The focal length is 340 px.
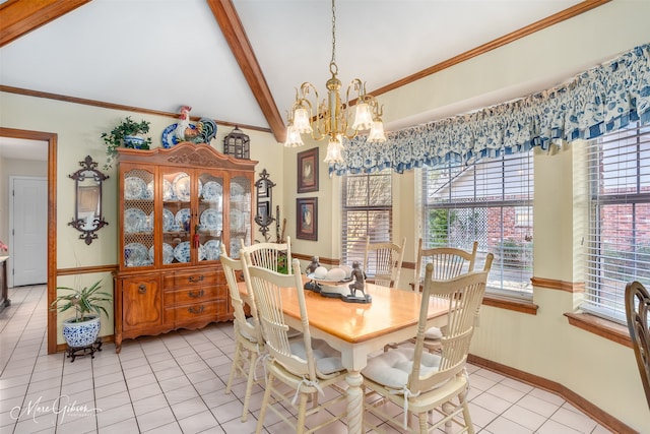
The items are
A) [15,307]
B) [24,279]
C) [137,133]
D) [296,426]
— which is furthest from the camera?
[24,279]

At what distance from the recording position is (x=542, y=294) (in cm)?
260

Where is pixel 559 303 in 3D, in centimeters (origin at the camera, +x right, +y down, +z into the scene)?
(175, 64, 250)

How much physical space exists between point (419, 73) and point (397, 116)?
42 centimetres

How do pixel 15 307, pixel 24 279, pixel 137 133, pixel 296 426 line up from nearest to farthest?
pixel 296 426
pixel 137 133
pixel 15 307
pixel 24 279

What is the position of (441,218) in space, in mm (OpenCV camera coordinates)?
(1169, 10, 3369)

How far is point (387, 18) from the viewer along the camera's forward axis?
2654 mm

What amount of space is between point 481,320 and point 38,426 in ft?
11.0

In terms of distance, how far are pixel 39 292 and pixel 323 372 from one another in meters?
6.32

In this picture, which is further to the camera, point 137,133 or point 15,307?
point 15,307

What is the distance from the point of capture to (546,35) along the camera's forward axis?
2229 mm

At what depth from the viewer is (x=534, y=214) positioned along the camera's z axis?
265 centimetres

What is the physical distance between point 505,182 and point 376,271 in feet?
4.56

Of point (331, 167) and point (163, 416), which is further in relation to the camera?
point (331, 167)

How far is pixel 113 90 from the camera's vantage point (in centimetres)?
343

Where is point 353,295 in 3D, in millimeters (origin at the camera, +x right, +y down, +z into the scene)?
(197, 533, 2285)

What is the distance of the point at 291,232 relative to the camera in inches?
186

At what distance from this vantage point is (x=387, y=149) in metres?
3.52

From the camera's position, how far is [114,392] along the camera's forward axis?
254cm

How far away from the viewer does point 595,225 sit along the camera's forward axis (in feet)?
7.77

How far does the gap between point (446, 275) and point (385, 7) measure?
2.13 metres

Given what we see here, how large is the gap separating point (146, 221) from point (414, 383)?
3.08 meters

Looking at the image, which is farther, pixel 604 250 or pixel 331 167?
pixel 331 167
